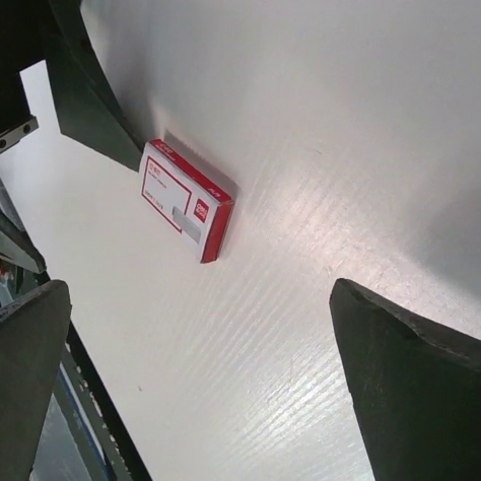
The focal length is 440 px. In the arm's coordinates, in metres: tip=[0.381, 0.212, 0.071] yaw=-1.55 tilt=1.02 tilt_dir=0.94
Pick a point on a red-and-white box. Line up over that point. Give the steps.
Red-and-white box: at (184, 196)
Going straight down, the gripper lands at: (313, 249)
Gap right in the image ≈ -0.077 m
Gap up in the image ≈ 0.010 m
Image right, in the arm's axes = (cos(yaw), sin(yaw)) = (cos(-1.55), sin(-1.55)) = (0.021, -1.000)
Image up, in the arm's axes = (-sin(yaw), cos(yaw)) = (1.000, 0.021)
Move = gap right × image right + gap up × image up = -0.077 × (0.021, -1.000) + 0.010 × (1.000, 0.021) = (0.008, 0.077) m
Target = tip + move = (0.381, 0.212) + (0.008, 0.077) = (0.389, 0.289) m
Distance to move = √(0.008² + 0.077²) = 0.077 m
Lined up to begin with (within 0.02 m)? 0.077 ≥ 0.02, so no
